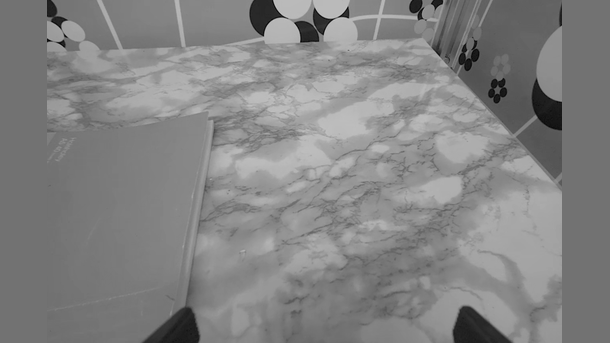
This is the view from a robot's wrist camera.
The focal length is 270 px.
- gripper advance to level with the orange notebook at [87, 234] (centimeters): 8
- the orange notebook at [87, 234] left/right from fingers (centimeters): left by 16
